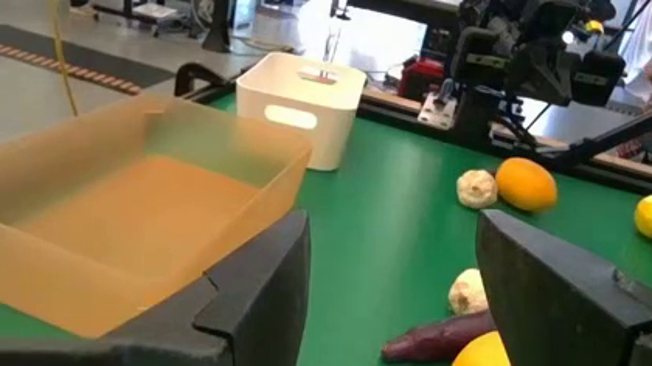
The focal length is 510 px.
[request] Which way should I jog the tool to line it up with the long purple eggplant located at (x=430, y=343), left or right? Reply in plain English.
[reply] From the hand's current position, the long purple eggplant located at (x=430, y=343) is to the right.
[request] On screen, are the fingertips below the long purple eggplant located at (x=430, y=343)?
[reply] No.
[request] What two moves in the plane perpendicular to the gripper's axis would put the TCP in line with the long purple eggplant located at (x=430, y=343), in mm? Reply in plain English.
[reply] The sideways and vertical offset from the gripper's axis to the long purple eggplant located at (x=430, y=343) is 45 millimetres to the right and 175 millimetres down.
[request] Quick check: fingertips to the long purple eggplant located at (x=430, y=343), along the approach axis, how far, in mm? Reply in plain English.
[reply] The forward offset of the long purple eggplant located at (x=430, y=343) from the gripper's fingertips along the gripper's pointing direction is 174 millimetres.
